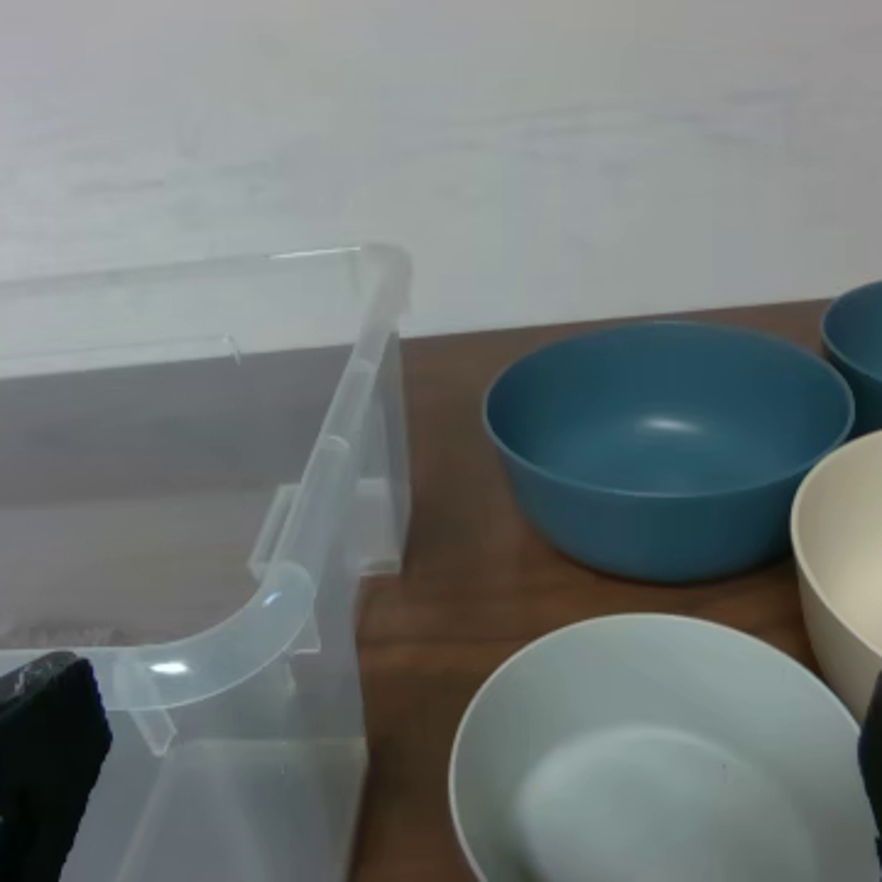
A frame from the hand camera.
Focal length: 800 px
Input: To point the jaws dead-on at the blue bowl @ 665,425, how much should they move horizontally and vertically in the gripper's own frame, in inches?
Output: right 4.2 inches / down 4.2 inches
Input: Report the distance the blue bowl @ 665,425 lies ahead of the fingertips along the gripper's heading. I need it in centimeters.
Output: about 33.8 centimeters
